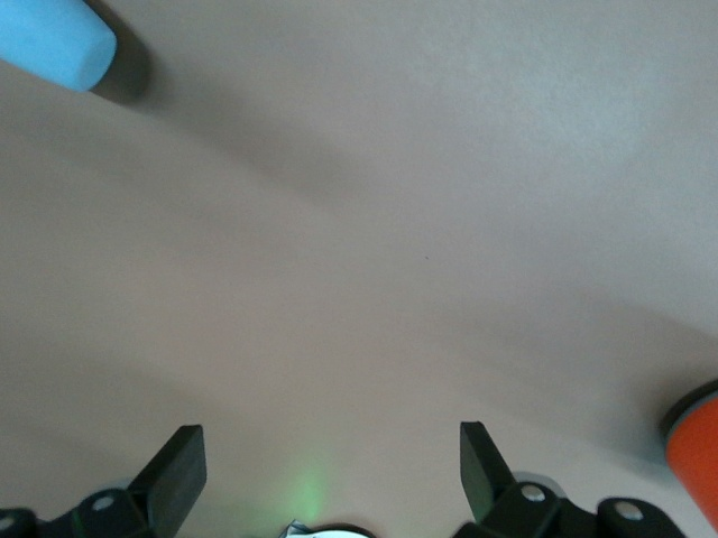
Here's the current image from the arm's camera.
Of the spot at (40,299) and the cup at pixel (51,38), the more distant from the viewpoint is the spot at (40,299).
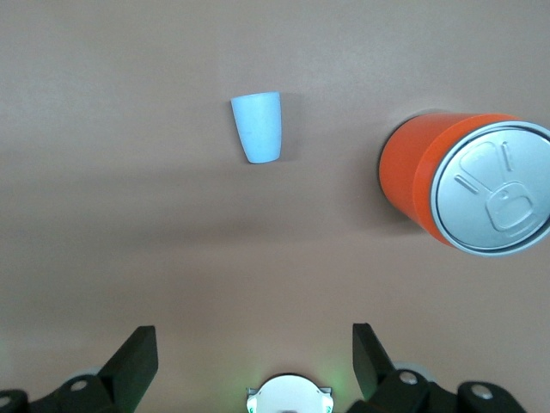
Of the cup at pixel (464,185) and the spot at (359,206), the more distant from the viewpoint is the spot at (359,206).
